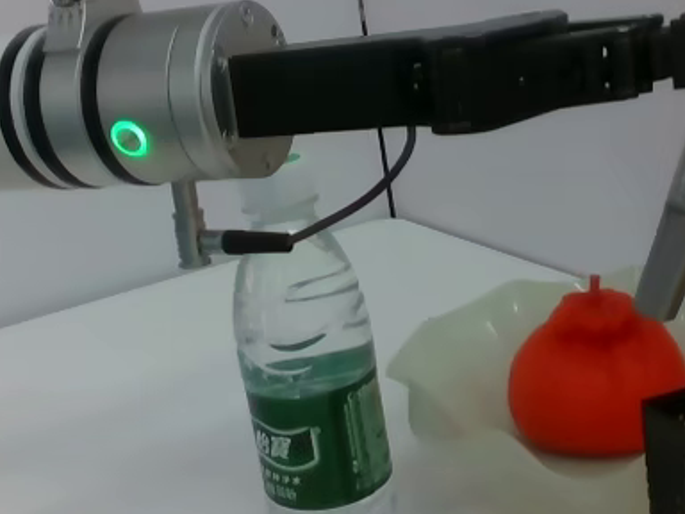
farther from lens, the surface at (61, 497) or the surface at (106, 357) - The surface at (106, 357)
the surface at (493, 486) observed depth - 488 mm
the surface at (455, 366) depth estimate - 563 mm
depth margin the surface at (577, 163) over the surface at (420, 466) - 192 mm
